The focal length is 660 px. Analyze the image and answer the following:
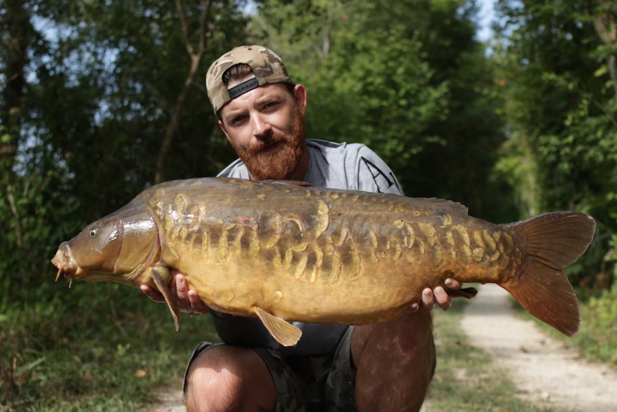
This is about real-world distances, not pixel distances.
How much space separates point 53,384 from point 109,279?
217 centimetres

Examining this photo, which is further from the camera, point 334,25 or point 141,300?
point 334,25

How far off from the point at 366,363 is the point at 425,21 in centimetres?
2396

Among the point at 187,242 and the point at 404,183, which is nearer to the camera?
the point at 187,242

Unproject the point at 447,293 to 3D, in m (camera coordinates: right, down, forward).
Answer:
(0.49, 0.31, 2.34)

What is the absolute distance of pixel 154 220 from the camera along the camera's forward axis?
2.35 meters

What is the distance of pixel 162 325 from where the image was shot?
6699 mm

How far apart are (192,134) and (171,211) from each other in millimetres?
8142

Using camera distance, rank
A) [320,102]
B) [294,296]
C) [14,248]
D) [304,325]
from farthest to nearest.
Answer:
1. [320,102]
2. [14,248]
3. [304,325]
4. [294,296]

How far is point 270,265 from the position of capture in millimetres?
2264

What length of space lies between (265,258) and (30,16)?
22.4 feet

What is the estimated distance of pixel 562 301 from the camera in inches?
91.0

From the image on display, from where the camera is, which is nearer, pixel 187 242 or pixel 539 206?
pixel 187 242

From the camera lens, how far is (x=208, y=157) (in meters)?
10.1

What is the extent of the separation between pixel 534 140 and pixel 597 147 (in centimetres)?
296

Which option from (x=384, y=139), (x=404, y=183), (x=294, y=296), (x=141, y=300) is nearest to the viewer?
(x=294, y=296)

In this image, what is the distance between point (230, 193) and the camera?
239 cm

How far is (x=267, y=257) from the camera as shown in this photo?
7.45ft

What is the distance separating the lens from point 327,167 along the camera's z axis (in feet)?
10.2

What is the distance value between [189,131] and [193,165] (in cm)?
54

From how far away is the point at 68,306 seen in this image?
19.8 feet

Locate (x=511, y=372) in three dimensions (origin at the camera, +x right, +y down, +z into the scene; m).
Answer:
(1.88, 1.54, 6.12)

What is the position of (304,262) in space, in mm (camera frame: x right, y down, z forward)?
(-14, 195, 2273)
